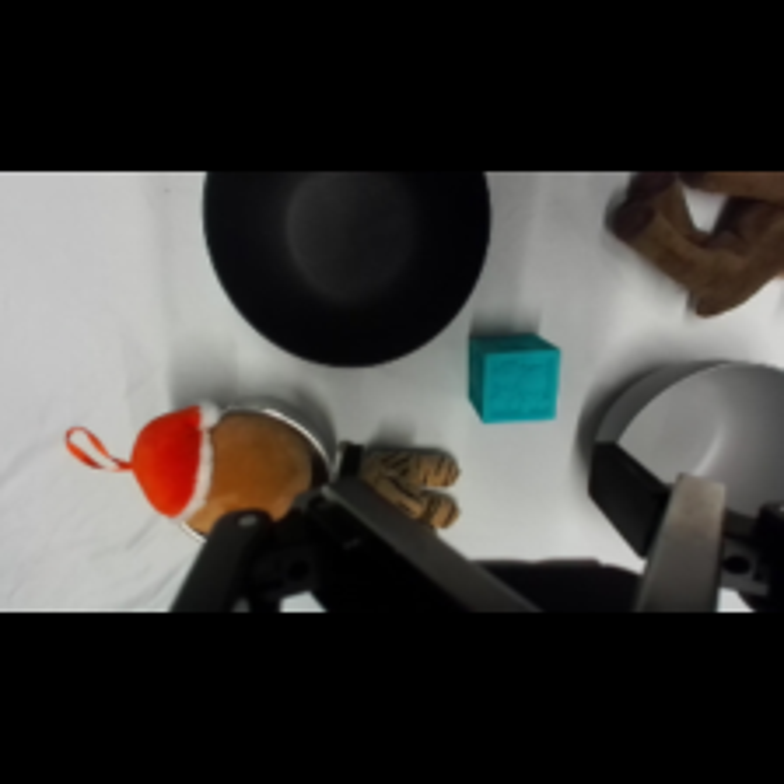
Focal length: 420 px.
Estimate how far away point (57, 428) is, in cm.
35.5
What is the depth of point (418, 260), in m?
0.32
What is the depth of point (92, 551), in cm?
39.5
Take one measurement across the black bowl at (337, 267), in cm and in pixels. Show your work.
Physical size ≈ 16.9 cm
Opposite edges: (218, 269), (481, 269)
Size in pixels = 481 - 218 = 263 px
